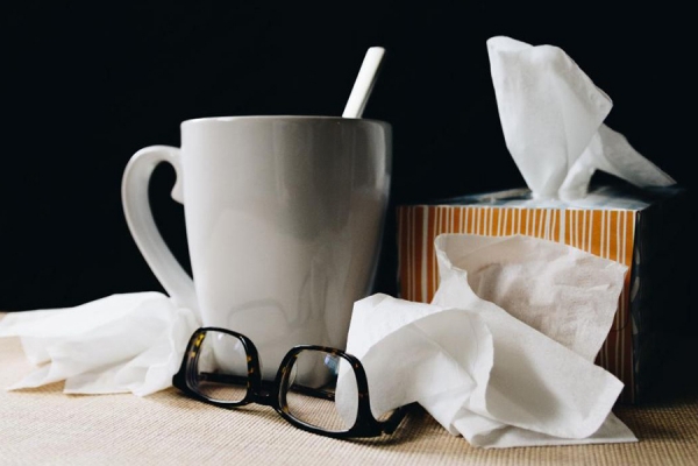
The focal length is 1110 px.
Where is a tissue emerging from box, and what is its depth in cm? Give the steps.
Position in the image: (560, 122)
Edges: (488, 41), (636, 185)
Apparent size = √((636 - 488)² + (185 - 41)²) = 206 px
Actual size ≈ 10.4 cm
Depth = focal length × actual size / apparent size = 1110 × 10.4 / 206 = 56.0 cm
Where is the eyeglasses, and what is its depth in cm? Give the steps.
Position in the image: (291, 386)
Edges: (184, 358), (403, 416)
Apparent size = √((403 - 184)² + (416 - 358)²) = 227 px
Actual size ≈ 11.1 cm
Depth = focal length × actual size / apparent size = 1110 × 11.1 / 227 = 54.3 cm
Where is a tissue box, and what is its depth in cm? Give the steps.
Position in the image: (585, 230)
Edges: (397, 206), (688, 288)
Apparent size = √((688 - 397)² + (288 - 206)²) = 302 px
Actual size ≈ 14.9 cm
Depth = focal length × actual size / apparent size = 1110 × 14.9 / 302 = 54.8 cm
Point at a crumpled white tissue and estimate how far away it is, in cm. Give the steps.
Position in the image: (498, 344)
Edges: (349, 344), (600, 344)
Apparent size = 600 - 349 = 251 px
Actual size ≈ 11.4 cm
Depth = focal length × actual size / apparent size = 1110 × 11.4 / 251 = 50.4 cm
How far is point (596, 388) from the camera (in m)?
0.49
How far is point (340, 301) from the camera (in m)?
0.56
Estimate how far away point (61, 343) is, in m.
0.57
